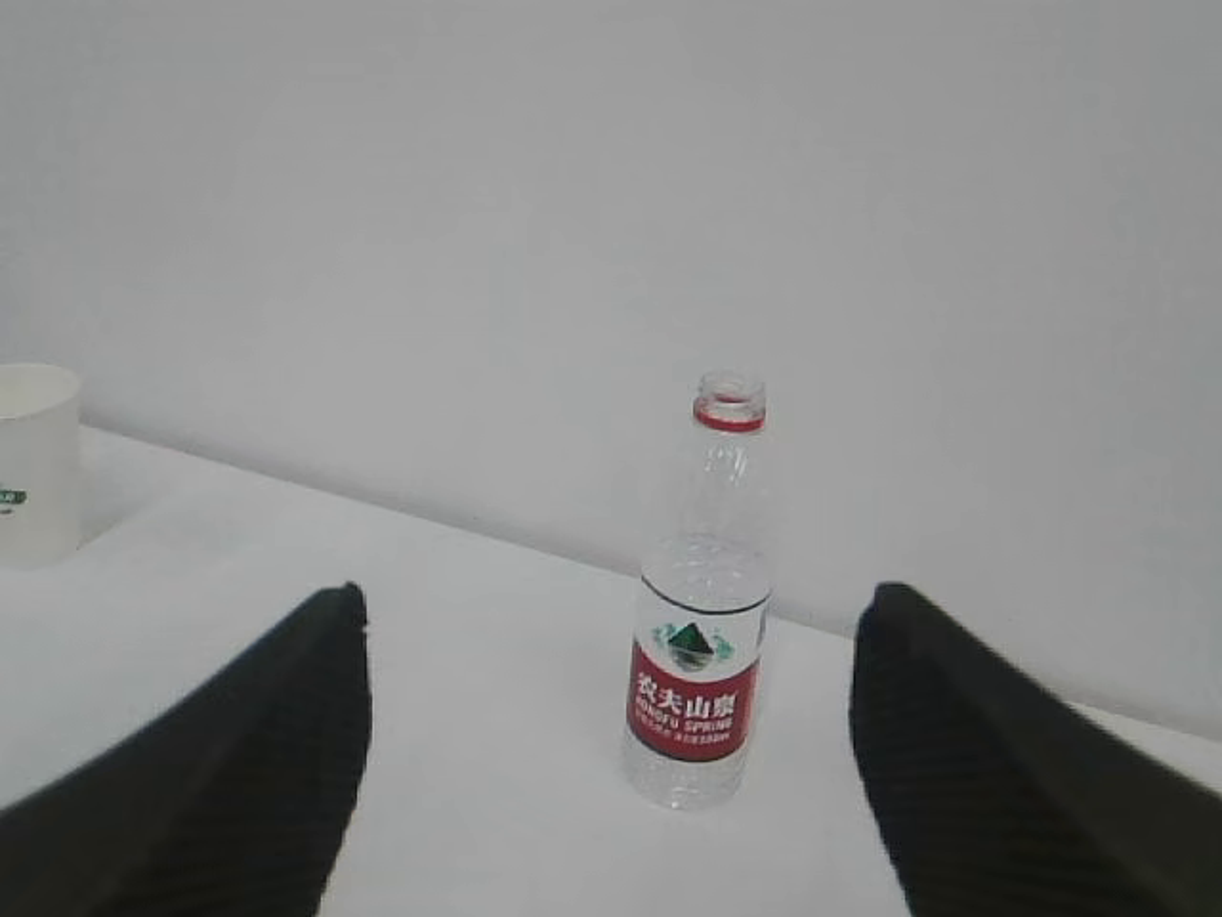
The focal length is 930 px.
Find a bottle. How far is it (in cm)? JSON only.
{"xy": [707, 583], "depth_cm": 41.9}
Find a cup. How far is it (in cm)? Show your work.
Position in the image: (41, 396)
Opposite edges: (40, 365), (40, 564)
Apparent size = 564 - 365 = 199 px
True size ≈ 13.3 cm
Depth = focal length × true size / apparent size = 930 × 13.3 / 199 = 62.2 cm
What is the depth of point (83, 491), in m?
0.682
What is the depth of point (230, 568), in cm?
61.5
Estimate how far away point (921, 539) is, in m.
0.576
